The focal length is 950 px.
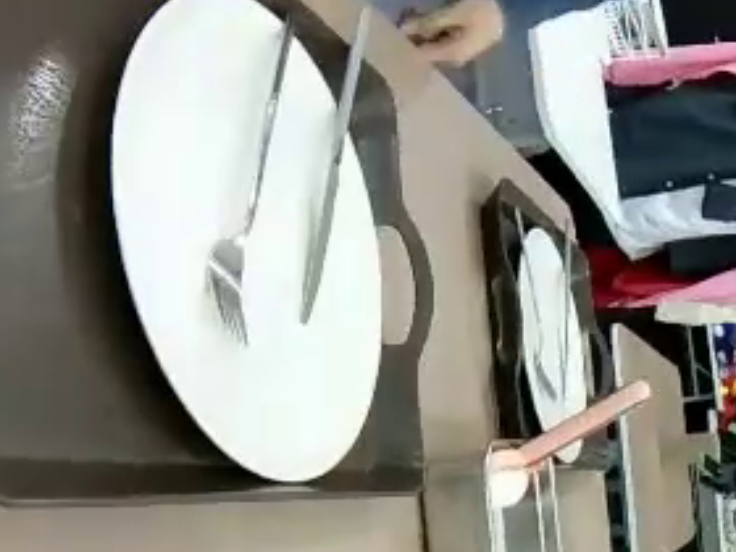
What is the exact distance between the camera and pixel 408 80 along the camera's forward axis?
0.79 m

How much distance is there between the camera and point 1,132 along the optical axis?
0.35 metres

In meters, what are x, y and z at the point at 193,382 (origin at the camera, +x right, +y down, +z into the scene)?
(-0.080, 0.047, 0.429)

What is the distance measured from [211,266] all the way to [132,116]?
0.286 feet

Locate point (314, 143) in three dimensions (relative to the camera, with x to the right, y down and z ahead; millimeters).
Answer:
(-34, -82, 588)

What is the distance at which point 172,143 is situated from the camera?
0.45 metres

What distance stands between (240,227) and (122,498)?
6.87 inches

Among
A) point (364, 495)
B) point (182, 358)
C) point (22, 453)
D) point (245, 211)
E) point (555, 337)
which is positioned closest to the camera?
point (22, 453)

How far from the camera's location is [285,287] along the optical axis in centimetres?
52.5

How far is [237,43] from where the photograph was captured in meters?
0.52

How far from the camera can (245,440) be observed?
0.45m

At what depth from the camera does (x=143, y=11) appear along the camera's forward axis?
0.45 m

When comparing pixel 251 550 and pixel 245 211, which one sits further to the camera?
pixel 245 211

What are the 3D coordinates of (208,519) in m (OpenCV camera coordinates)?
(-0.076, 0.112, 0.433)

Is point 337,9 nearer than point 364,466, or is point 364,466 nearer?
point 364,466

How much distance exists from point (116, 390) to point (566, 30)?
4.274 feet

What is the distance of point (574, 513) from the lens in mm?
1049

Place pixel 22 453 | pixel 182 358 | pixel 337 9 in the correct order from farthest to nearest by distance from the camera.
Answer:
pixel 337 9
pixel 182 358
pixel 22 453

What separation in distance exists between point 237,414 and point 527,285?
1.754 feet

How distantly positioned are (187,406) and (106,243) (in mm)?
81

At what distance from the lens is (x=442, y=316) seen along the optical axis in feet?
2.52

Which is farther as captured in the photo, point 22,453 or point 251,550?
point 251,550

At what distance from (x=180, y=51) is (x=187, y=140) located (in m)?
0.05
